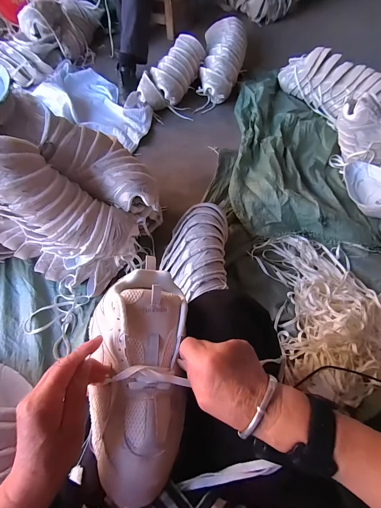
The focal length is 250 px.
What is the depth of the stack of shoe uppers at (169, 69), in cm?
113.1
